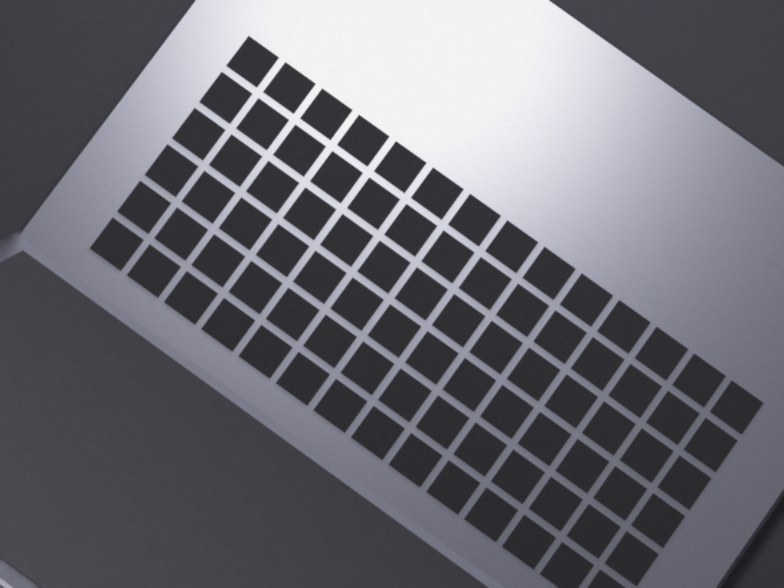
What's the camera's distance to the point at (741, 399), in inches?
27 inches

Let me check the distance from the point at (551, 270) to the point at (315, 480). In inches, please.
5 inches

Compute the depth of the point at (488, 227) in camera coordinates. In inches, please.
27 inches

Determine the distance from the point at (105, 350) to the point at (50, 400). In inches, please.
2 inches

